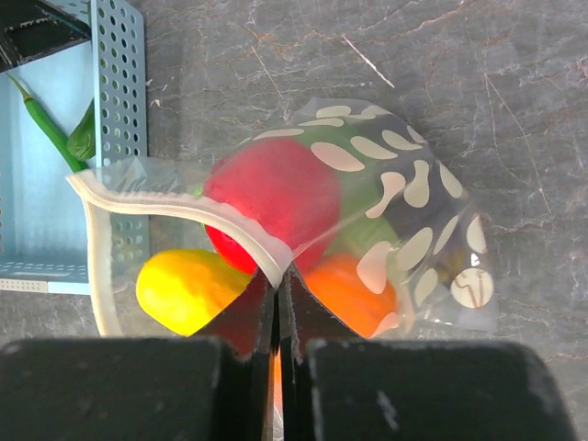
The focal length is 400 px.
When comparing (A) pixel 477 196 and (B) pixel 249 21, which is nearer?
(A) pixel 477 196

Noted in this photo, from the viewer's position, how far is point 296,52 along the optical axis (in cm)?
37.8

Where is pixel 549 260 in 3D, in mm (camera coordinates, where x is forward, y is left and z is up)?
(332, -211, -33)

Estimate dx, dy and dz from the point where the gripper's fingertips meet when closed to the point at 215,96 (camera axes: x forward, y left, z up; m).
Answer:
(0.252, 0.074, 0.144)

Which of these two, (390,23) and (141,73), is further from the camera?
(141,73)

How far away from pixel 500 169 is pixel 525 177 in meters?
0.02

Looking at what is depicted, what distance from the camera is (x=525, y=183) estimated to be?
1.097ft

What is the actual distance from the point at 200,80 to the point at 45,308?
32.9cm

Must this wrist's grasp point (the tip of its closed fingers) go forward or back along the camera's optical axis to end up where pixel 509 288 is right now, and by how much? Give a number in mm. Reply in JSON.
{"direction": "forward", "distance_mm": 191}

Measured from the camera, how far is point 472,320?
13.63 inches

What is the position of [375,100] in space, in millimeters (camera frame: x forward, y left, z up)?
(362, -73, 109)

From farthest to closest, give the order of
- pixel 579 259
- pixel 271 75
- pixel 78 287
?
pixel 271 75, pixel 78 287, pixel 579 259

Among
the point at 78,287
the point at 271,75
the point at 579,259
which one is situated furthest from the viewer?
the point at 271,75

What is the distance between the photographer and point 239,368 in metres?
0.04

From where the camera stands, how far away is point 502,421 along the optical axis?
1.21 inches

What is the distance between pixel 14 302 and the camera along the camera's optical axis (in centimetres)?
47.9

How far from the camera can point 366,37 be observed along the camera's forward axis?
1.187ft

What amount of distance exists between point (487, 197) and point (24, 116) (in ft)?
1.68

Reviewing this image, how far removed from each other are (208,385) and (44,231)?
0.51 m

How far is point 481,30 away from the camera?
0.34 metres

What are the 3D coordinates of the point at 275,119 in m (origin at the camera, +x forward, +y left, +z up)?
(0.386, 0.019, 0.098)

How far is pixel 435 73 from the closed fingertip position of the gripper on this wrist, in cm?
27.8

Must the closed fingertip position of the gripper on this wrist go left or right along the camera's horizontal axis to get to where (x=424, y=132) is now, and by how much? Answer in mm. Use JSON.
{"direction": "right", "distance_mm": 121}

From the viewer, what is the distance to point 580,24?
1.051 feet

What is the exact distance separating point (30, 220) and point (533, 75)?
54.3 centimetres

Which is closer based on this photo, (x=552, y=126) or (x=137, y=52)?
(x=552, y=126)

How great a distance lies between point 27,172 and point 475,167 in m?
0.49
